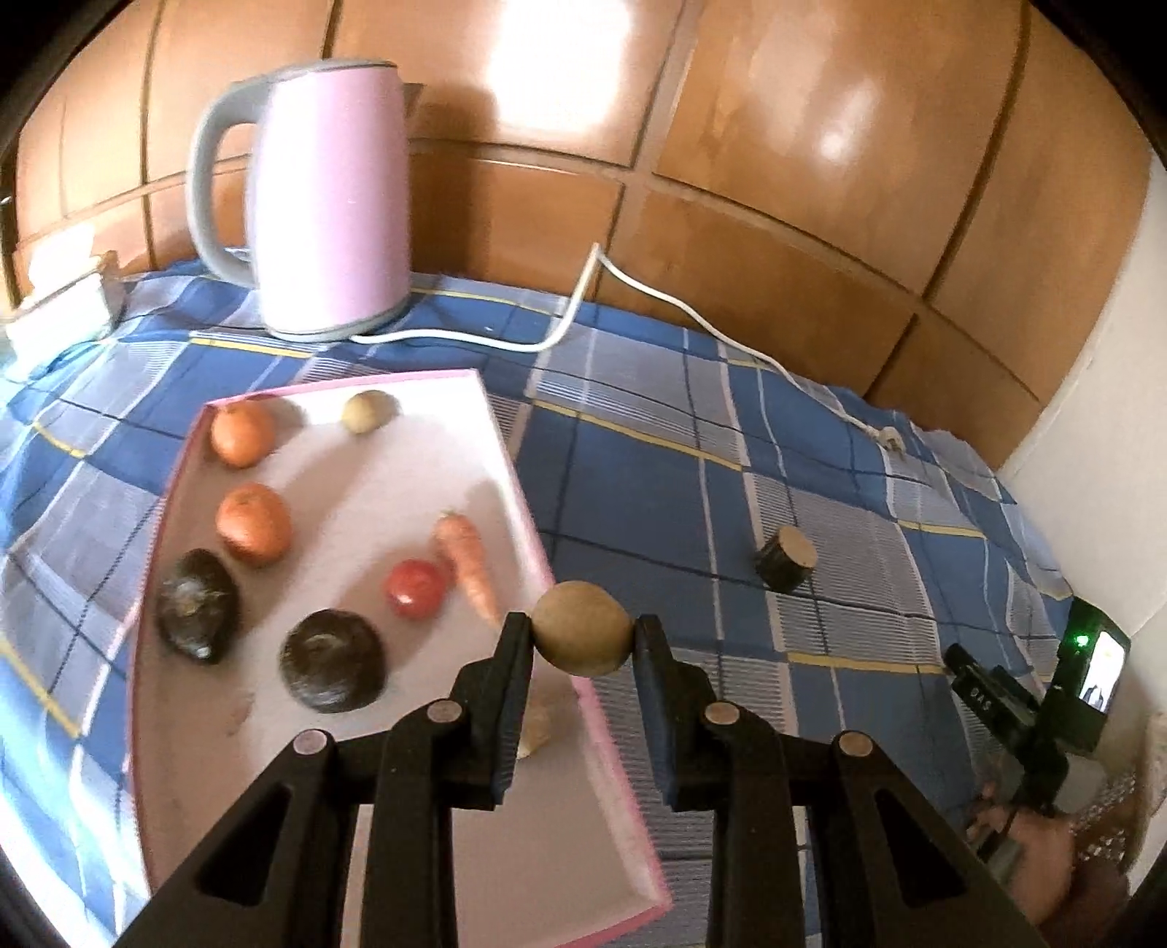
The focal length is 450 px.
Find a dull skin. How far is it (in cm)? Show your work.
Position in the image: (582, 633)
Endpoints: (542, 595), (620, 666)
Span in the image = sqrt((620 - 542)^2 + (666 - 595)^2) = 105 px
Real span ≈ 2.8 cm
Distance from the camera = focal length * real span / span in the image = 450 * 2.8 / 105 = 12.0 cm
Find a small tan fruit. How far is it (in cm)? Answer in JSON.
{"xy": [369, 410], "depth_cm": 24.6}
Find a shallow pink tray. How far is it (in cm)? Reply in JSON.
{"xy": [504, 472], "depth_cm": 22.2}
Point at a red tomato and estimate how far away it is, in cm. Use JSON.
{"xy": [416, 588], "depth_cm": 17.5}
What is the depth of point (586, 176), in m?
0.374
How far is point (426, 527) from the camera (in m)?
0.221
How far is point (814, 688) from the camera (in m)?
0.215
